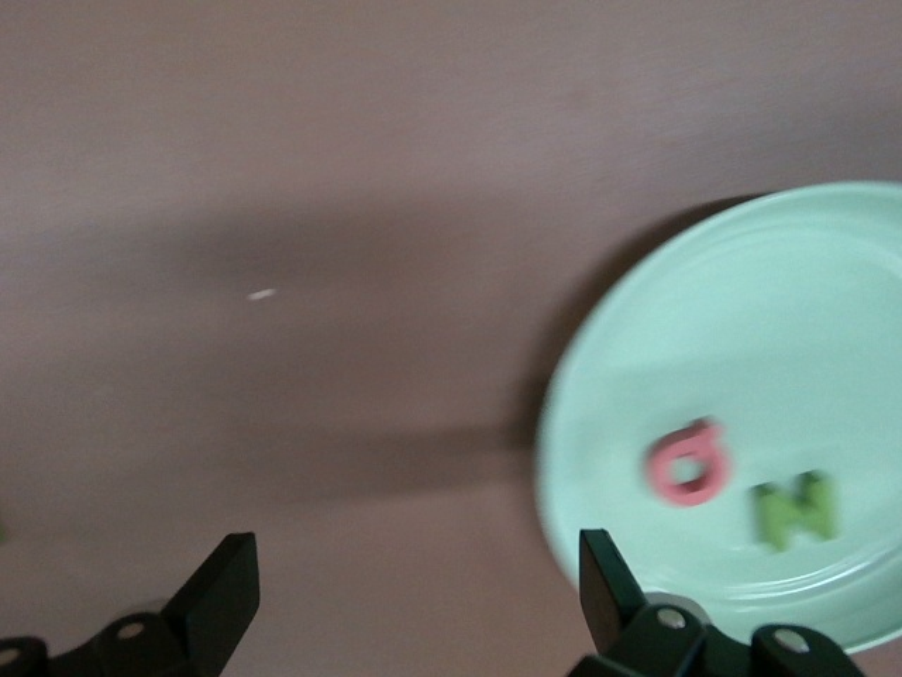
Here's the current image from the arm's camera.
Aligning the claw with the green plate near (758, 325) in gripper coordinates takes 13.0 centimeters to the right and 6.0 centimeters up.
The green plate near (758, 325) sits 15.3 centimeters from the gripper's fingertips.
